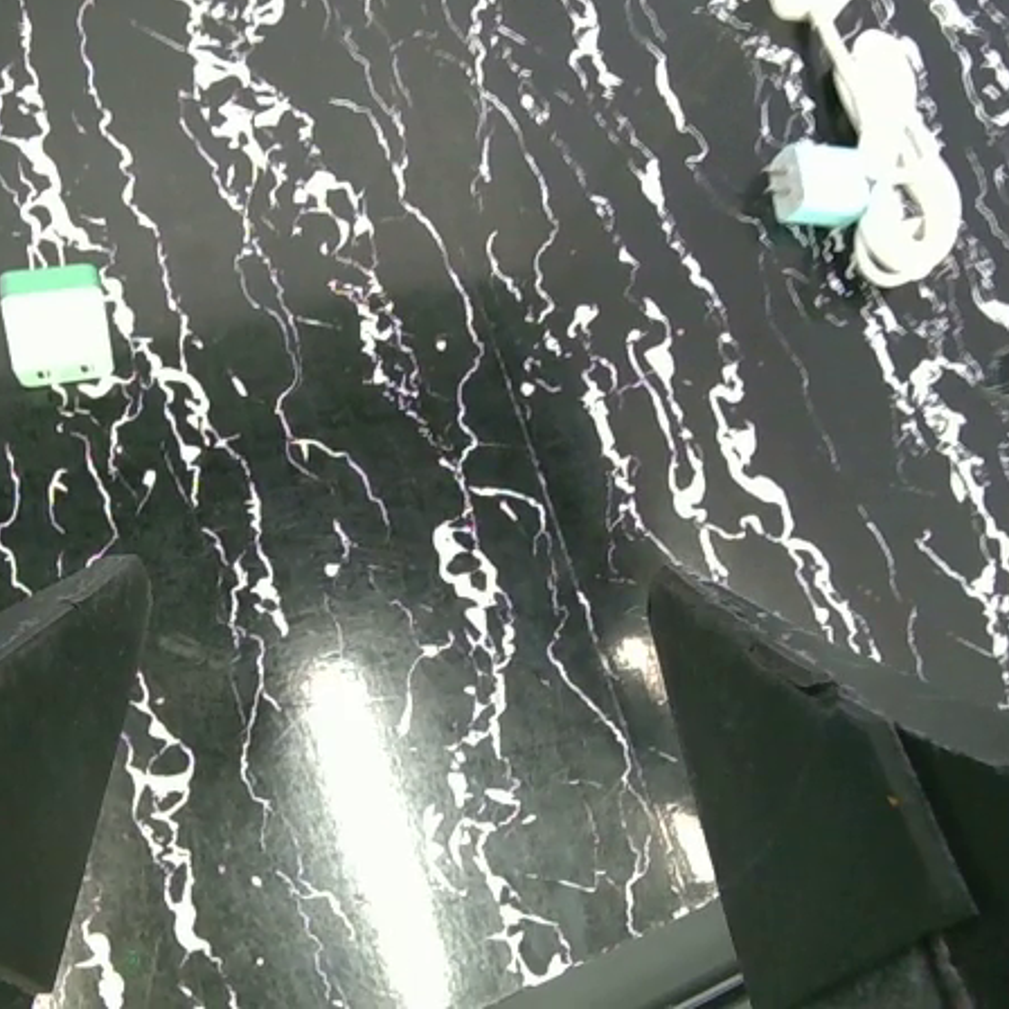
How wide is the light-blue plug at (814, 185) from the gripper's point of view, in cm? 5.5 centimeters.
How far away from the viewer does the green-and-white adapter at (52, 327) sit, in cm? 36.9 centimeters.
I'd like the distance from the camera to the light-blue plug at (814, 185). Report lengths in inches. 19.3 inches.
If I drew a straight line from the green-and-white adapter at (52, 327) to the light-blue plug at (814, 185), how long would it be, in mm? 409 millimeters.
